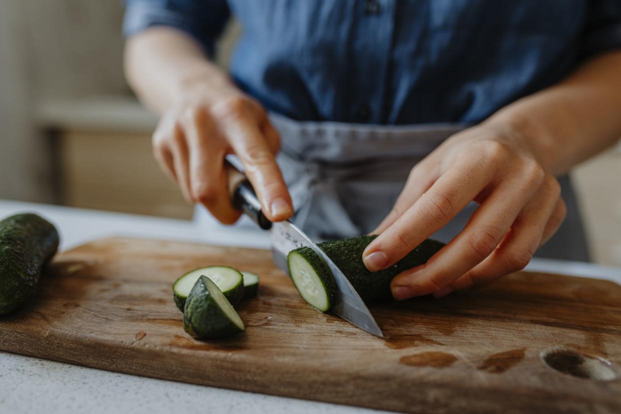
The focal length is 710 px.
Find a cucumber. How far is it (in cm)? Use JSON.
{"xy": [349, 269], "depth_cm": 39.6}
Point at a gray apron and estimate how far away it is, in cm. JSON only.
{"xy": [376, 179], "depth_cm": 54.6}
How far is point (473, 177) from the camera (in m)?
0.388
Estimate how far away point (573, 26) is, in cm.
51.0
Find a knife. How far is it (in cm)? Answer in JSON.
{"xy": [294, 241], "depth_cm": 43.4}
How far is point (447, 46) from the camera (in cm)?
50.5
